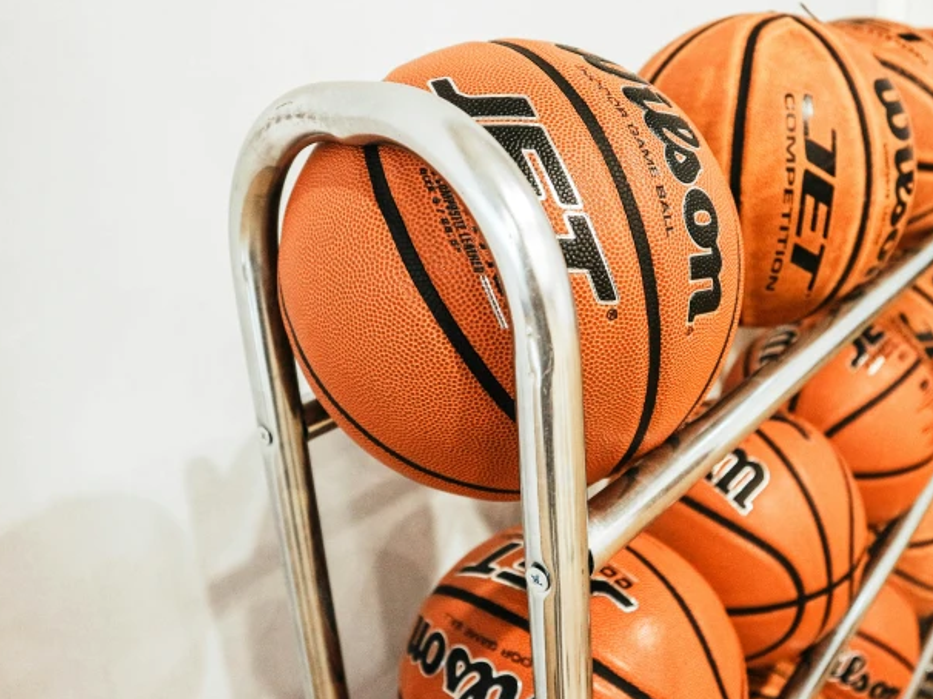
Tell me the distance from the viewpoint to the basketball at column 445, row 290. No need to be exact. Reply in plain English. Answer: The z-distance from the camera to the basketball at column 445, row 290 is 0.52 m.
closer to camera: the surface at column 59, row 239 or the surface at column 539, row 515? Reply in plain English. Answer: In this photo, of the surface at column 59, row 239 and the surface at column 539, row 515, the one closer to the camera is the surface at column 539, row 515.
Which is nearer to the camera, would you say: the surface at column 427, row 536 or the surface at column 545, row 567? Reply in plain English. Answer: Weighing the surface at column 427, row 536 against the surface at column 545, row 567 for camera distance, the nearer is the surface at column 545, row 567.
